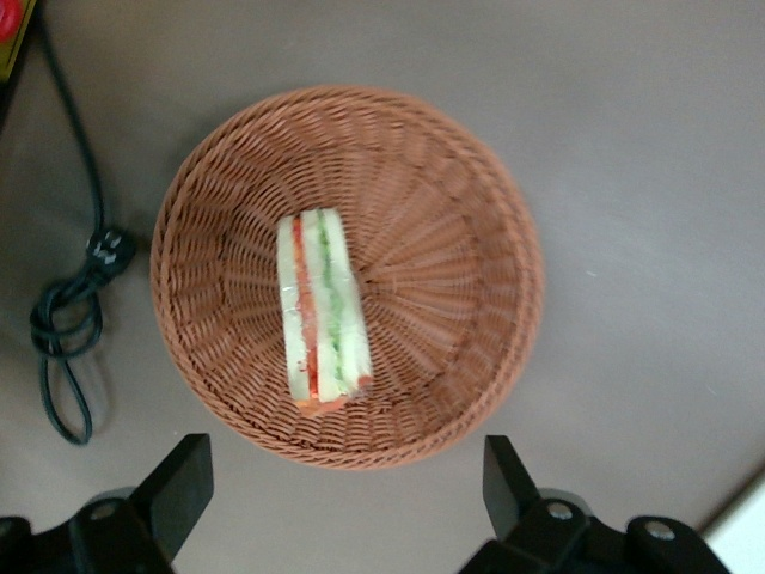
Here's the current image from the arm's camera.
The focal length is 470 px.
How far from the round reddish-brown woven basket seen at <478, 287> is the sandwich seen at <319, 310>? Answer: Around 13.6 centimeters.
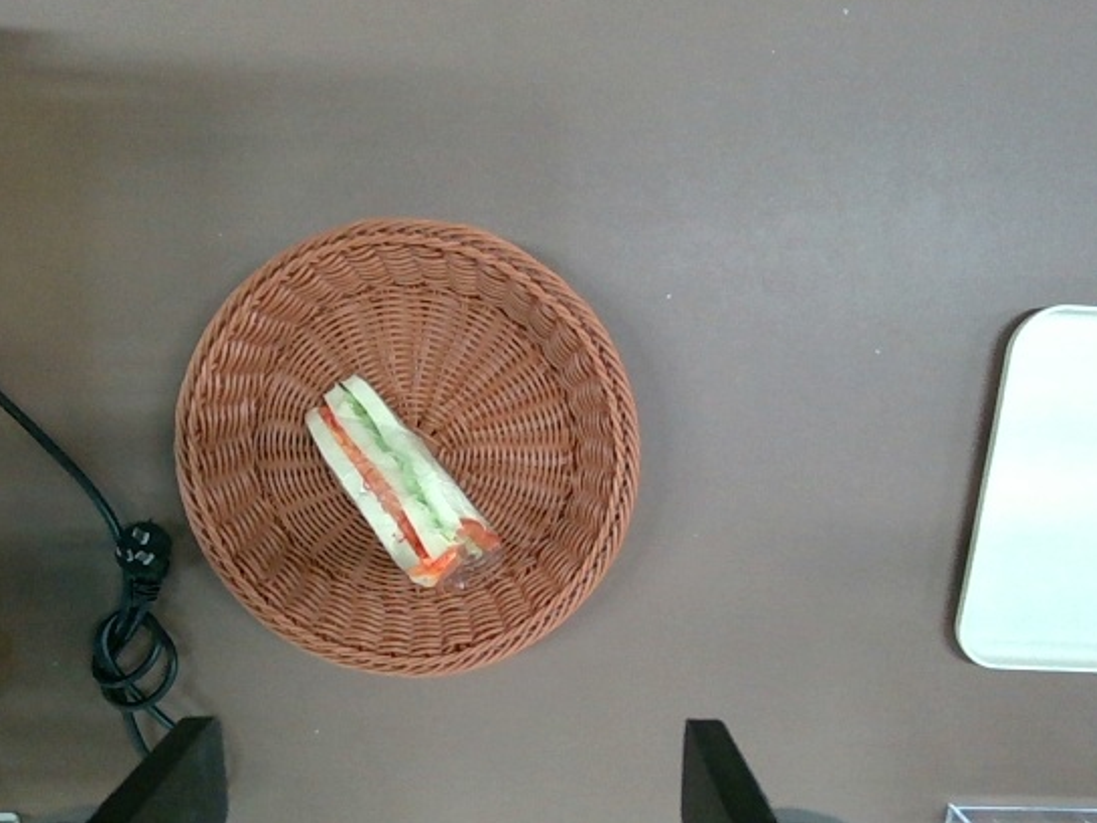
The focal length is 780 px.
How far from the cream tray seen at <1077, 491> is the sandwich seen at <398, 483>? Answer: Around 48.0 centimeters.
